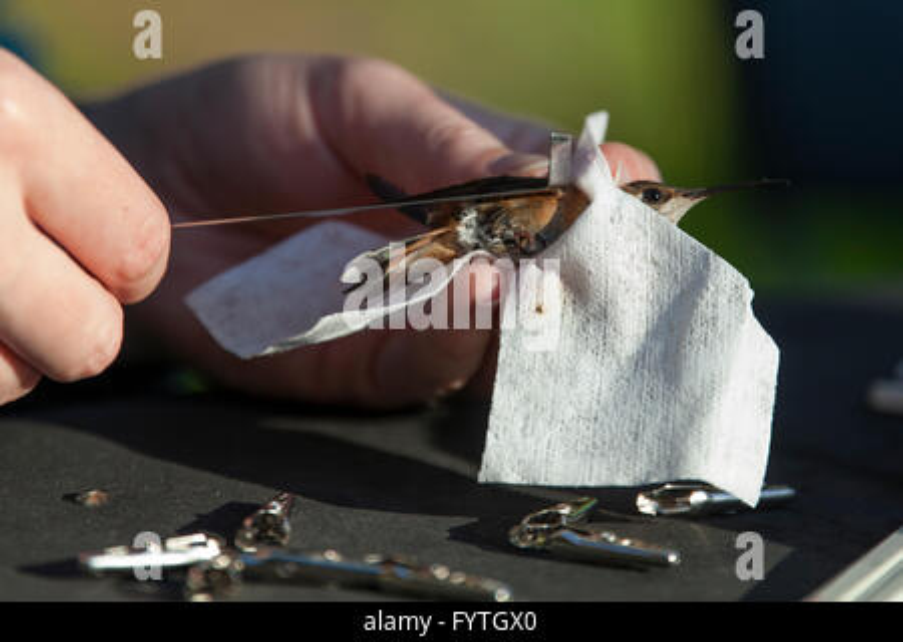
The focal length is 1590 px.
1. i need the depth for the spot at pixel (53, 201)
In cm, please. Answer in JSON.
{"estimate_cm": 27.6}
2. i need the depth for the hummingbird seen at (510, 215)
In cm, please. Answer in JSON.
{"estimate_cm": 28.6}
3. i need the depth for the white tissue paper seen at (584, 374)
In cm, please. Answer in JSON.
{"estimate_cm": 27.7}
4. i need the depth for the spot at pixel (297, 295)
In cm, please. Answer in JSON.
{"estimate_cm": 31.9}
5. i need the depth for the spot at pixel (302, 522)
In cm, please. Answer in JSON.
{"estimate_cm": 28.0}
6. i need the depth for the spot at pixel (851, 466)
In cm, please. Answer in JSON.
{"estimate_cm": 32.6}
